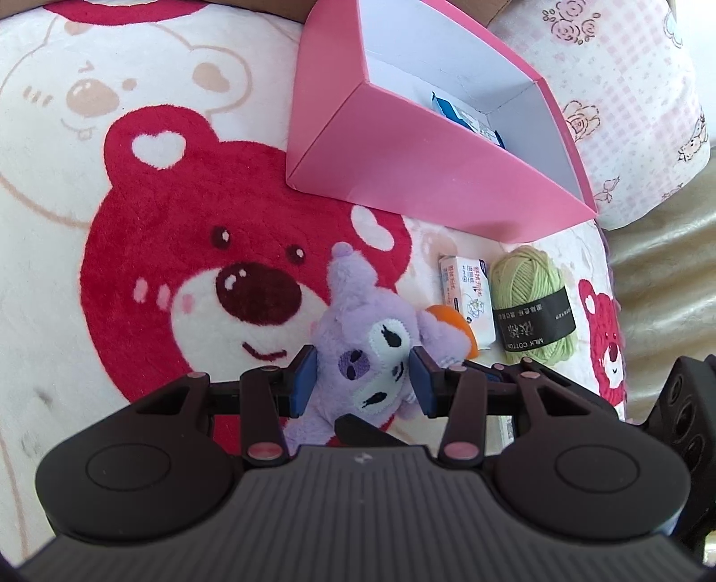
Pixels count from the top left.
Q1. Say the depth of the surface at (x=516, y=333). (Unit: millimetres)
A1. 278mm.

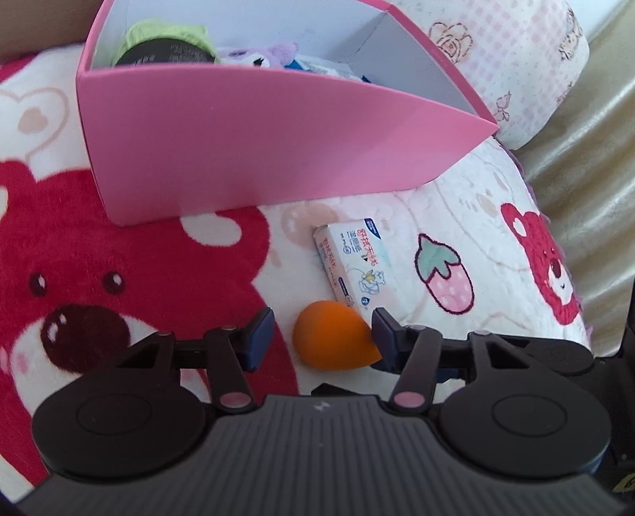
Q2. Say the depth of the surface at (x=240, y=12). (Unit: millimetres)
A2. 219mm.

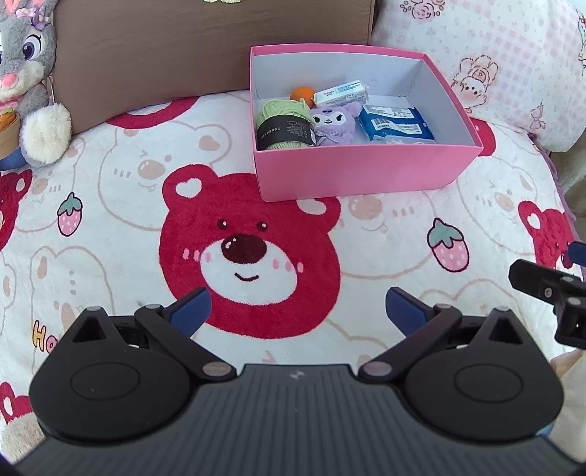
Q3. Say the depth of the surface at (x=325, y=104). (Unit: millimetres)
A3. 383mm.

